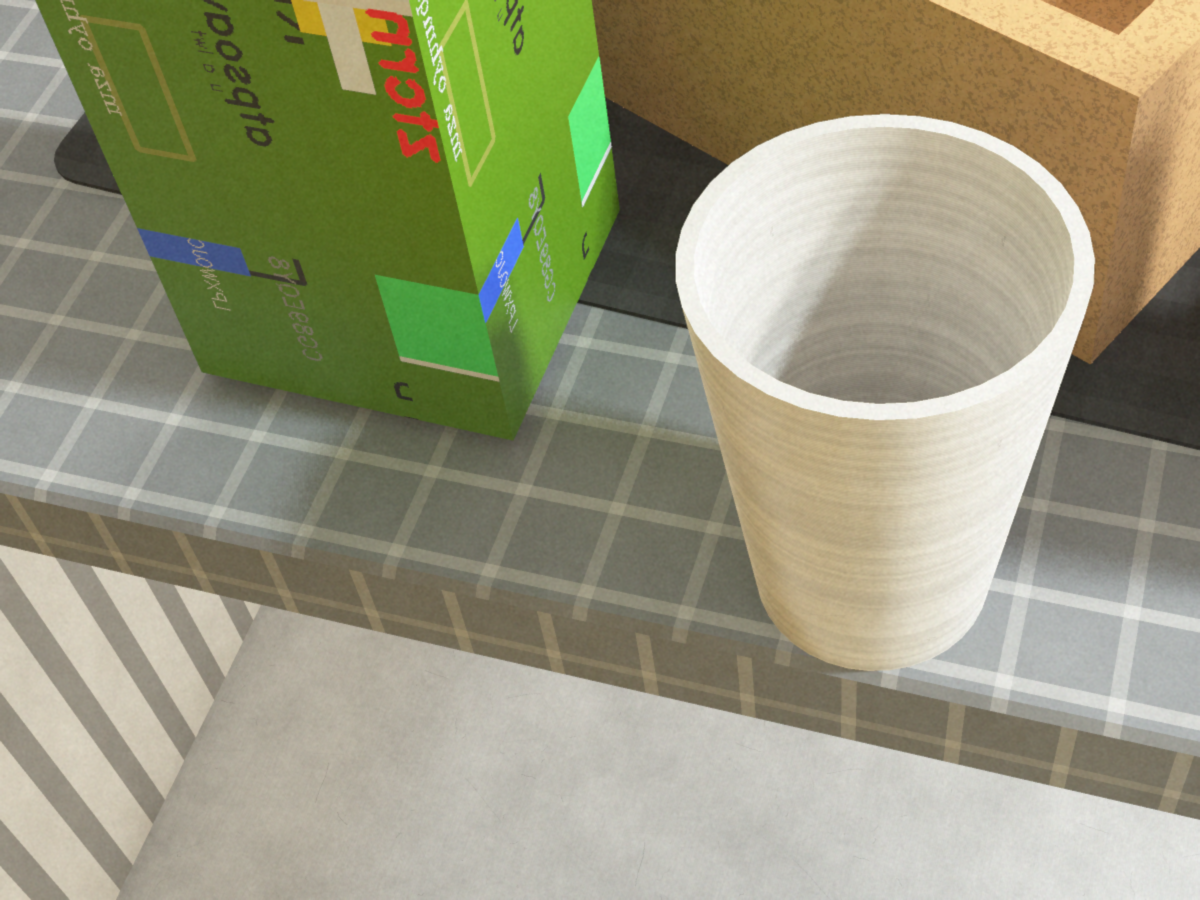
> How far off is the cup at 881,316 from whoever took this picture? Give it in centimeters. Number only.
32.8
> Next, the distance between the cup at 881,316 and the point at 389,111. Give it in centimeters. Number only.
9.8
> Can you tell how far the point at 389,111 is from the camera? Give it in centimeters. Number only.
30.7
> How far is the point at 466,188 from me, looking through this camera? Give it in centimeters. Number only.
32.4
> Give me the range from the camera to the point at 711,756. Give it in centimeters. Number only.
121.9
